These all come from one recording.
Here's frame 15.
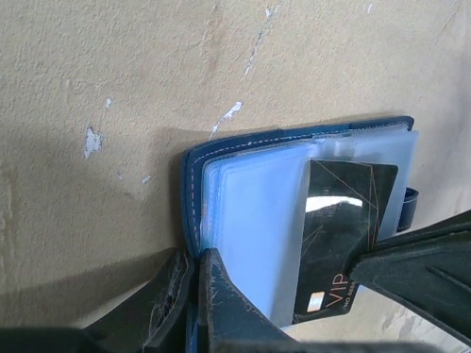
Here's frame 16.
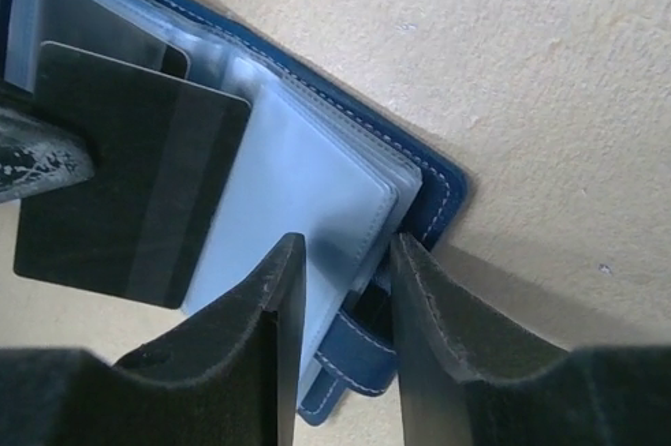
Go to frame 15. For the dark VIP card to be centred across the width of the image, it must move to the left.
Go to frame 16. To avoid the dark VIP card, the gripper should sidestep right.
